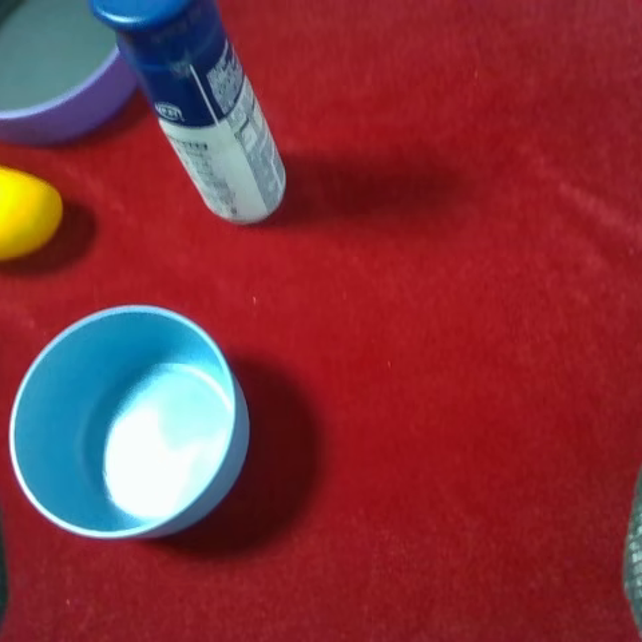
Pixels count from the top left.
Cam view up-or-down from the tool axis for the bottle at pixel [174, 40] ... Up
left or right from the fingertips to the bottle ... Left
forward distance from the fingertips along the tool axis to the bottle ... 254 mm
